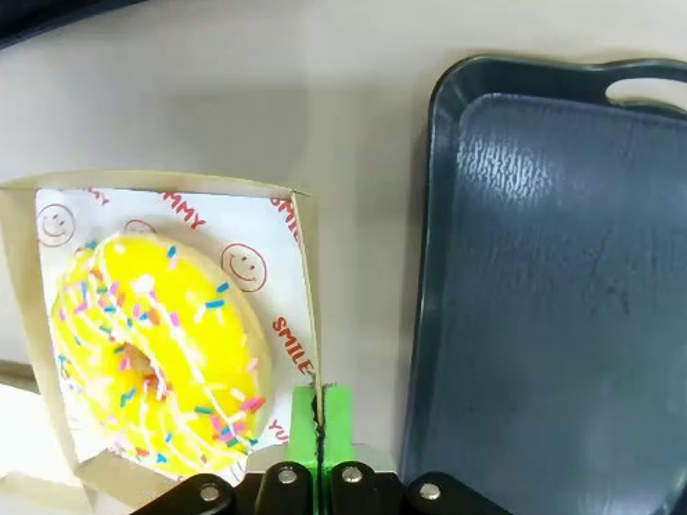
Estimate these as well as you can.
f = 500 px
1. What depth would a depth sensor at the camera report for the donut near x=159, y=355?
A) 0.15 m
B) 0.70 m
C) 0.07 m
D) 0.32 m
A
2. What is the depth value of pixel x=28, y=165?
A) 0.65 m
B) 0.29 m
C) 0.96 m
D) 0.43 m
B
3. Depth to pixel x=71, y=507, please.
A) 1.48 m
B) 0.39 m
C) 0.76 m
B
4. Tell me which of pixel x=154, y=417 and pixel x=338, y=182 sits nearer to the lens.
A) pixel x=154, y=417
B) pixel x=338, y=182
A
5. What's the range from the camera to pixel x=532, y=414?
A) 0.32 m
B) 0.07 m
C) 0.19 m
D) 0.11 m
A
